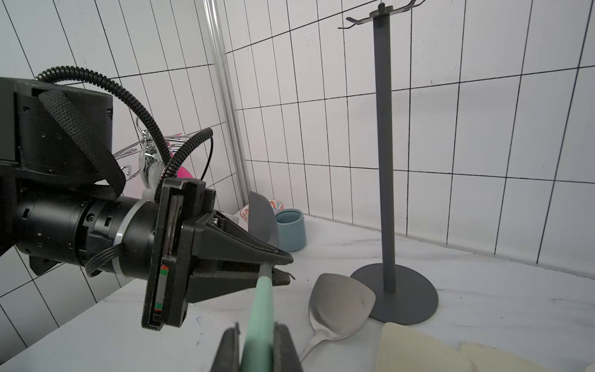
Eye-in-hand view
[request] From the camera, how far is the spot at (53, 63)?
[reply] 469 millimeters
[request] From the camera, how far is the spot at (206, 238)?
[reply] 171 millimeters
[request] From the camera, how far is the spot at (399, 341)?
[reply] 368 millimeters
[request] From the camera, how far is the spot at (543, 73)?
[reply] 472 millimeters
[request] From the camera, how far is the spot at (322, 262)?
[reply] 596 millimeters
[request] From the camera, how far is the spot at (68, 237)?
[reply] 163 millimeters
